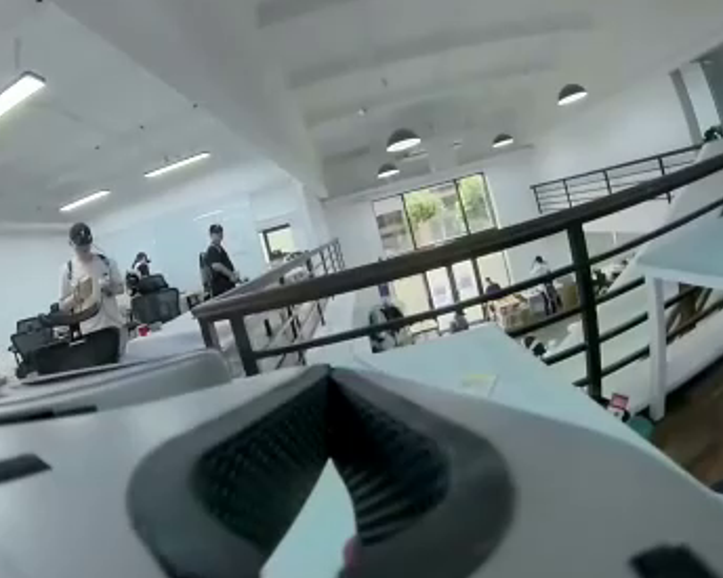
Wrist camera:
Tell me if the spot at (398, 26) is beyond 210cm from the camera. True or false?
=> true
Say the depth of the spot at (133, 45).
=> It's roughly 85.0cm from the lens.
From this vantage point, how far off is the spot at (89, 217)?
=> Maybe 465.9cm.
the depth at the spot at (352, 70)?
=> I'd estimate 389.5cm.
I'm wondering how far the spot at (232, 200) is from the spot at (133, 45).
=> About 432.5cm.
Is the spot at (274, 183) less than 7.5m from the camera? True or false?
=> true
